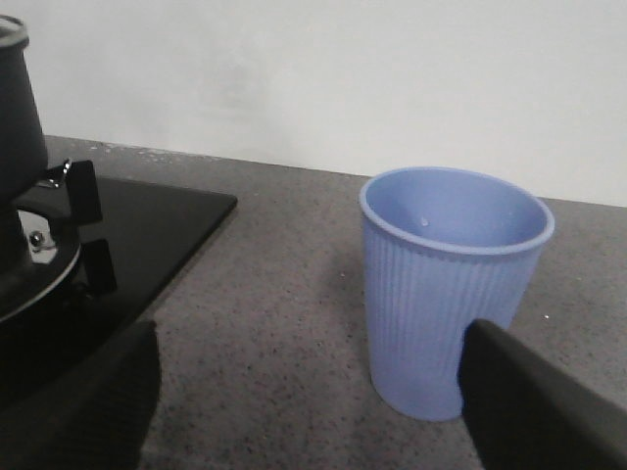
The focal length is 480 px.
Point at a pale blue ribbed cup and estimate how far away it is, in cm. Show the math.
Location: (434, 293)
Edge pixels: (364, 255), (510, 323)
Apparent size = √((510 − 364)² + (323 − 255)²) = 161 px
Physical size ≈ 6.9 cm
Distance = focal length × physical size / apparent size = 480 × 6.9 / 161 = 20.6 cm
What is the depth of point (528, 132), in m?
0.45
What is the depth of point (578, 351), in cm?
28.9
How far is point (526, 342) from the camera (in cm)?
29.3
